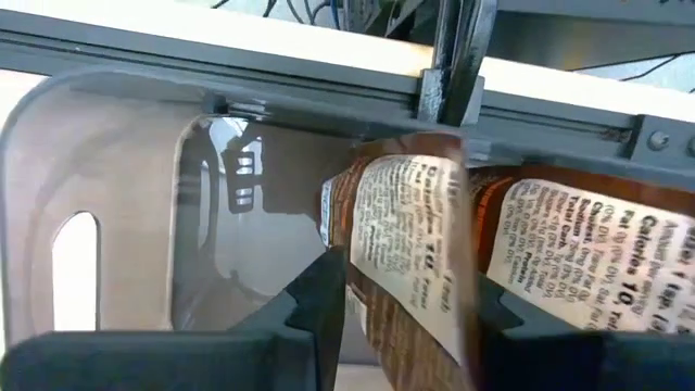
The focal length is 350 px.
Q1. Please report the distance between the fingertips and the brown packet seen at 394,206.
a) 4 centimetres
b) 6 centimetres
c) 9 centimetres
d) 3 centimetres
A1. d

